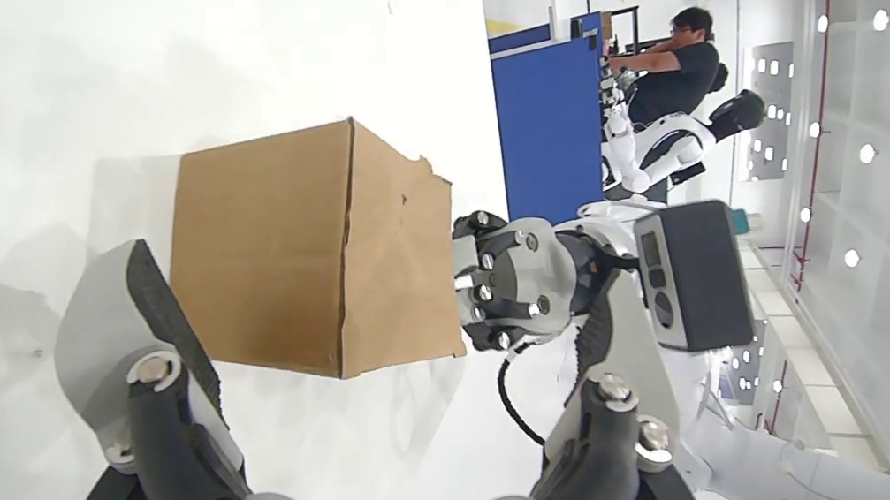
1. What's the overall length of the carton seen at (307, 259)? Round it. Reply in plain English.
Approximately 4in.
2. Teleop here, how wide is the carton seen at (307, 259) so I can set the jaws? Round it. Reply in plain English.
Roughly 3in.
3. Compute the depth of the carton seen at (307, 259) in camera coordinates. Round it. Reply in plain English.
About 5in.
